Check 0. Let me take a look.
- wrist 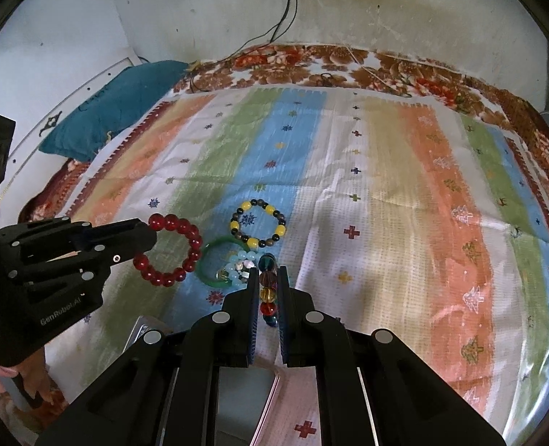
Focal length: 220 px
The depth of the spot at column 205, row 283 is 260 mm.
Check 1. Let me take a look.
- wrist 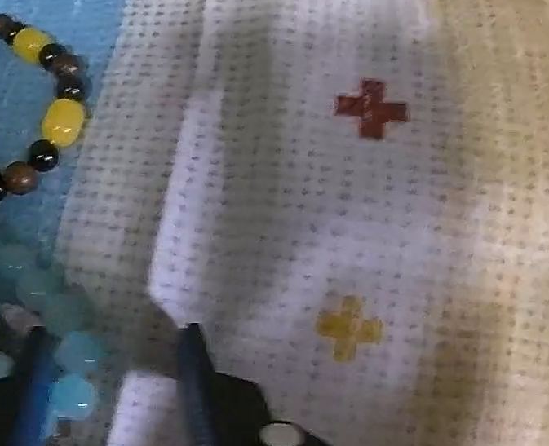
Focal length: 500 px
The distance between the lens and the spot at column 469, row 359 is 117 mm.
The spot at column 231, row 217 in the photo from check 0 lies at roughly 315 mm from the camera.
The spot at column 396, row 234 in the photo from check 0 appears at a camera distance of 255 mm.
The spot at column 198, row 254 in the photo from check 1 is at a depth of 127 mm.
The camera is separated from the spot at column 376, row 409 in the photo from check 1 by 113 mm.
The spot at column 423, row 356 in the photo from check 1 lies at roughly 117 mm from the camera.
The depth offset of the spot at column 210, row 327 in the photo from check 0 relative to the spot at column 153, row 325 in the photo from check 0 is -104 mm.
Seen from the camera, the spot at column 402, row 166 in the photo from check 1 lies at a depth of 131 mm.
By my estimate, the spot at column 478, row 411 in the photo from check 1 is 113 mm from the camera.
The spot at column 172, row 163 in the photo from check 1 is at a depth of 136 mm.
